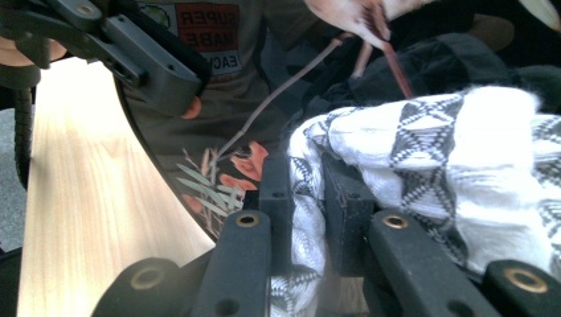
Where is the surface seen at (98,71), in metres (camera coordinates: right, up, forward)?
(-0.240, 0.114, 0.377)

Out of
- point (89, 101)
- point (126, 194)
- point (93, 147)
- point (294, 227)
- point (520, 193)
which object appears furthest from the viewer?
point (89, 101)

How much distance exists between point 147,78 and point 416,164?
96 millimetres

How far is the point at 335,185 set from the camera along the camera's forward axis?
0.08 meters

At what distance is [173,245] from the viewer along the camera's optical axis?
205 millimetres

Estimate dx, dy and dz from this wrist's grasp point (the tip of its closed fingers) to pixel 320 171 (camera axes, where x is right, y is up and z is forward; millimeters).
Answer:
(4, 2, -19)

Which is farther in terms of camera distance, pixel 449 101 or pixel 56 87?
pixel 56 87

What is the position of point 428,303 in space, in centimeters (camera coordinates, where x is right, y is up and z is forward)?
(2.4, -2.4, 4.7)

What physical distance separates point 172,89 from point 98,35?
3.6 centimetres

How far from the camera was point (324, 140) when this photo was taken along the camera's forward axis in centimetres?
9.2

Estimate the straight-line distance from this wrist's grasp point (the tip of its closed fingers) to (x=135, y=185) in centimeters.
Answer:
18.6

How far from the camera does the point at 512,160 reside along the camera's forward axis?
0.06m

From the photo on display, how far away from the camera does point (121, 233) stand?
0.21 m

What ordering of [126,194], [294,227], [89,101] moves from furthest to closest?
[89,101], [126,194], [294,227]

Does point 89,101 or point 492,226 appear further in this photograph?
point 89,101

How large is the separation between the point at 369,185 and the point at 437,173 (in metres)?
0.02

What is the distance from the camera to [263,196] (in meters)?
0.08

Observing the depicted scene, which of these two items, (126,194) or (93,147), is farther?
(93,147)

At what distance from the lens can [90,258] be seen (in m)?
0.20

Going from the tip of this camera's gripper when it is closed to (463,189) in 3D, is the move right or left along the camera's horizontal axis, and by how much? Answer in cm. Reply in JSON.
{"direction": "right", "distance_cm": 3.4}

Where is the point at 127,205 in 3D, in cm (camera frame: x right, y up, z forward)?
(-12.2, -3.8, 23.0)

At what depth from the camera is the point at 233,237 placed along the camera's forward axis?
6.4 cm

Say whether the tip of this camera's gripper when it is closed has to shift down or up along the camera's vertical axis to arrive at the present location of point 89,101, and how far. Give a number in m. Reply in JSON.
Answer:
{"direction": "up", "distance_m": 0.073}

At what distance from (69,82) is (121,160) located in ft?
0.60

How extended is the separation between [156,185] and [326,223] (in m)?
0.20

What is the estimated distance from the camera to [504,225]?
62 millimetres
